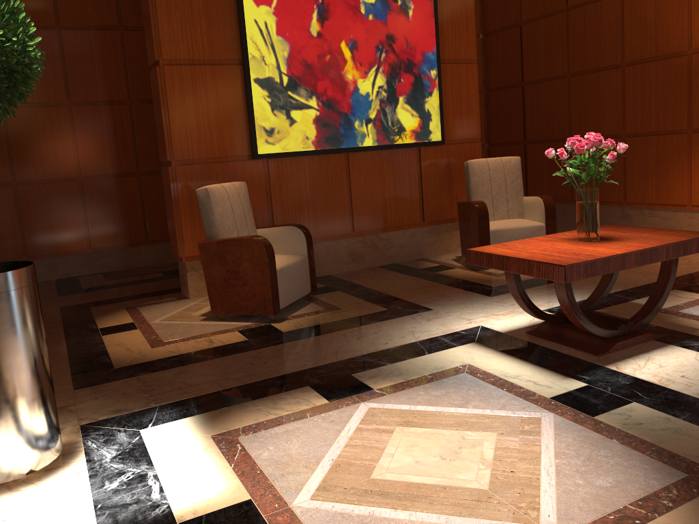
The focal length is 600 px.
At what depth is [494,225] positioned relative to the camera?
5449 mm

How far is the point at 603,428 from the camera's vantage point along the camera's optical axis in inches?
91.6

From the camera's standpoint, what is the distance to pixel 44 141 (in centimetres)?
642

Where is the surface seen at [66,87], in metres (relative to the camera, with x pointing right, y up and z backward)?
(-3.04, 1.61, -6.49)

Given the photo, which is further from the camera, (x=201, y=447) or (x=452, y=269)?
(x=452, y=269)

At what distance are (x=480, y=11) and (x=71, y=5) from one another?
552 cm

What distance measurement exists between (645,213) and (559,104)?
5.95 ft

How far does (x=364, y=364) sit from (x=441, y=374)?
442mm

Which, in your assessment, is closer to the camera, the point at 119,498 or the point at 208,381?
the point at 119,498

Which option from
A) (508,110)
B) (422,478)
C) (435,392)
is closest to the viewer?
(422,478)

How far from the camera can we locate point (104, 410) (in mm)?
2882

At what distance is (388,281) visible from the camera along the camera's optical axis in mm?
5210

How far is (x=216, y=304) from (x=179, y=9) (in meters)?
2.39

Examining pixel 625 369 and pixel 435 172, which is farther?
pixel 435 172

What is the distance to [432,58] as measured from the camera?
589cm

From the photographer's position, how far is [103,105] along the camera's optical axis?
263 inches

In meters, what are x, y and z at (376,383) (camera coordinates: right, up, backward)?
(0.13, -0.71, -2.95)

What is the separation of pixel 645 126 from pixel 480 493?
5.98 m

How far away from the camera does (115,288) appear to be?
586cm

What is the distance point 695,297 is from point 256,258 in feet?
9.68

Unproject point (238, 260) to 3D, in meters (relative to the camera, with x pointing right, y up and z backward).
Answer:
(-0.78, -0.16, -4.24)

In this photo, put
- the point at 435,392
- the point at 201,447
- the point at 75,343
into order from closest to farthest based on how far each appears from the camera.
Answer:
the point at 201,447 < the point at 435,392 < the point at 75,343

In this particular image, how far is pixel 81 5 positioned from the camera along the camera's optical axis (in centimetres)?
647
